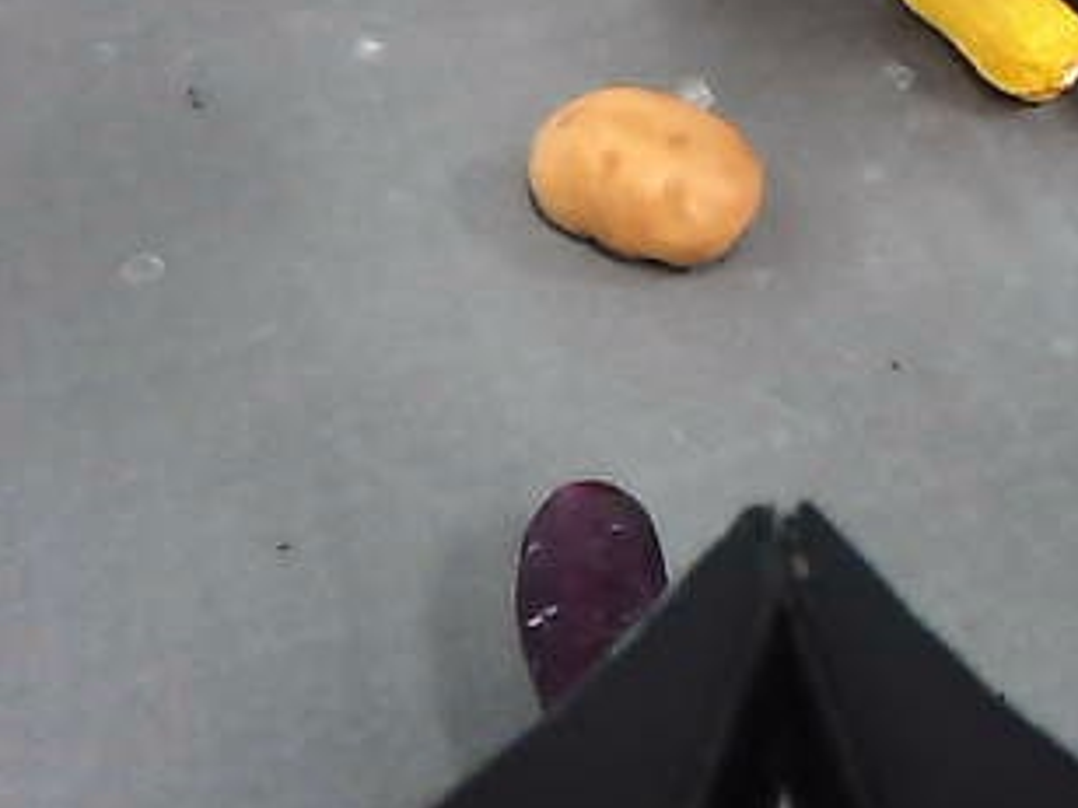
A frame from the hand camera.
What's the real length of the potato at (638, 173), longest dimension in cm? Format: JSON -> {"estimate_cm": 8.9}
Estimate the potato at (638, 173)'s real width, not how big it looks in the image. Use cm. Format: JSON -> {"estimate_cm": 6.1}
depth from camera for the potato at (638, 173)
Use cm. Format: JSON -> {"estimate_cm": 56.6}
